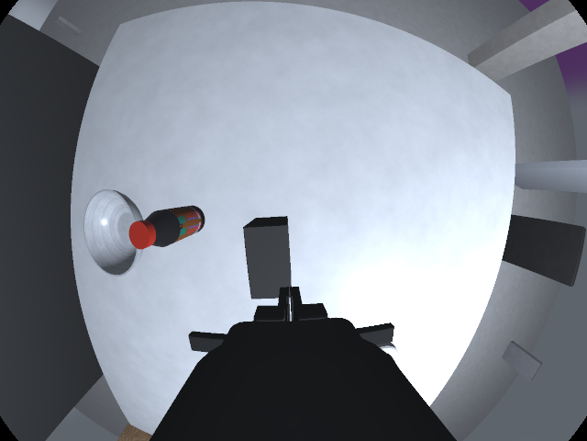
Operator: Out of the box at x=268, y=256 and the bowl at x=111, y=231, which one is the farther away? Reply in plain English.
Robot: The bowl, by depth.
Operator: Camera distance of the bottle at x=166, y=227, in cm? Reply in plain English.
Robot: Estimated at 22.1 centimeters.
Operator: Can you measure the bowl at x=111, y=231 to the bottle at x=166, y=227, in cm? Reply in plain English.
Robot: They're about 23.1 centimeters apart.
Operator: Of the two, the point at x=392, y=177 and the point at x=285, y=232, which is closest to the camera? Reply in plain English.
Robot: Pretty sure it's the point at x=285, y=232.
Operator: Compute the depth of the point at x=219, y=157 in camera coordinates. Answer in cm. Reply in plain English.
Robot: Roughly 32.2 centimeters from the viewpoint.
Operator: Tell me the distance from the viewpoint to the point at x=190, y=220. Answer in cm. Reply in plain English.
Robot: Somewhere near 27.8 centimeters.
Operator: Estimate the distance between the camera and the point at x=281, y=207. Answer in cm. Reply in plain English.
Robot: It's 33.3 centimeters away.
